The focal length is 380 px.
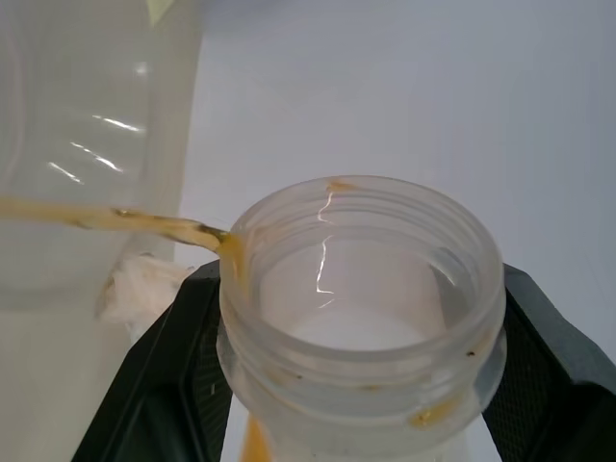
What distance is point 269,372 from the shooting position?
0.07 metres

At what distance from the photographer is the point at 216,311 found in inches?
2.80

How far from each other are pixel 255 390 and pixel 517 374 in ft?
0.16

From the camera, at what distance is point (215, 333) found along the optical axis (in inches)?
2.77

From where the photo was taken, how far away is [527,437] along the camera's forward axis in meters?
0.07

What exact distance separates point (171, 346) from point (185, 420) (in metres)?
0.01

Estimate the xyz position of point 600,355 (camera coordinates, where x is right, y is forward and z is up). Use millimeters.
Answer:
(48, 61, -20)

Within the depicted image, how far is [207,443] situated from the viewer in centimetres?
6.6

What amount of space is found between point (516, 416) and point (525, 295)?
2.2cm

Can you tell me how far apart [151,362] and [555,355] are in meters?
0.07

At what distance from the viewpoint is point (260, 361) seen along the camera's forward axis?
6.6 cm

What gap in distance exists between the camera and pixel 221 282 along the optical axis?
7.4 centimetres

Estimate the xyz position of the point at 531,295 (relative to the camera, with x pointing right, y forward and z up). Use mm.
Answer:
(44, 72, -13)

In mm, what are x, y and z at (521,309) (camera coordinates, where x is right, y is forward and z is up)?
(40, 68, -14)

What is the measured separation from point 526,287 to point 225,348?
0.194 feet

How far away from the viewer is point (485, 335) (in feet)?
0.23

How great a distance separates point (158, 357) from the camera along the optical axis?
0.06 meters
